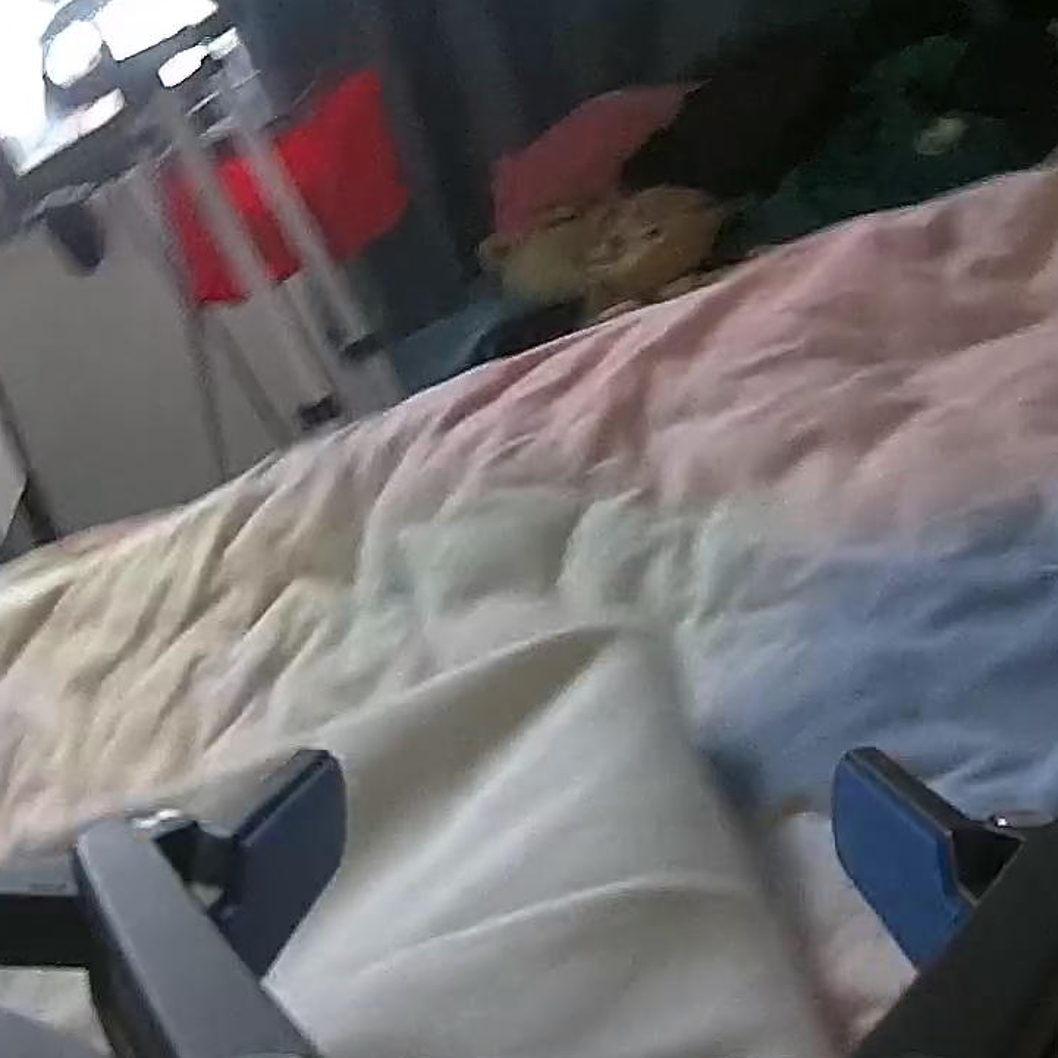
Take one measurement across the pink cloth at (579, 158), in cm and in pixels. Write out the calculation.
True size ≈ 32.4 cm
Endpoints: (494, 215), (690, 86)
Size in the image = √((690 - 494)² + (215 - 86)²) = 235 px
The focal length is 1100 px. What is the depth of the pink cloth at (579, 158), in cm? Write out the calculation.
Distance from the camera = focal length · true size / size in the image = 1100 · 32.4 / 235 = 151.7 cm
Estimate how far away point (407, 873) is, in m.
0.345
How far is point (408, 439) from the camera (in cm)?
63.4
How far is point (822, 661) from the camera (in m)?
0.363
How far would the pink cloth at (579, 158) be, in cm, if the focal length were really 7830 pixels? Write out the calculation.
Distance from the camera = focal length · true size / size in the image = 7830 · 32.4 / 235 = 1079.5 cm
